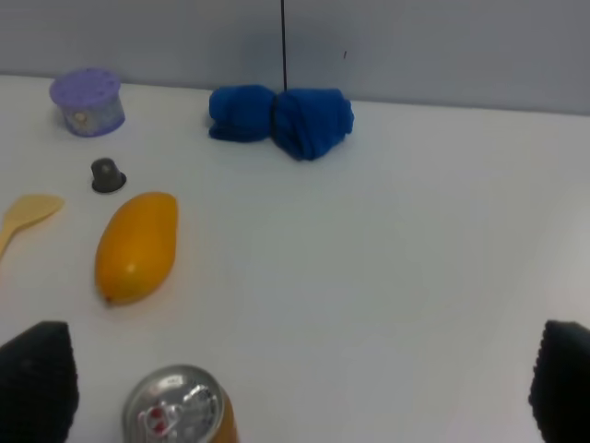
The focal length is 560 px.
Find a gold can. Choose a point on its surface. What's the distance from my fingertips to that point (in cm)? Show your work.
Where the fingertips would meet: at (308, 362), depth ≈ 12.0 cm
Gold can: at (180, 410), depth ≈ 32.6 cm
Forward = object depth - fingertip depth = 32.6 - 12.0 = 20.6 cm
Right of the fingertips ≈ -7.0 cm
Down from the fingertips ≈ 7.8 cm
Distance = √(forward² + right² + down²) = √(20.6² + (-7.0)² + 7.8²) = 23.1 cm
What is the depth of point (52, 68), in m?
0.735
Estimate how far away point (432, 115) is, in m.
0.682
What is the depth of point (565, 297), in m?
0.491
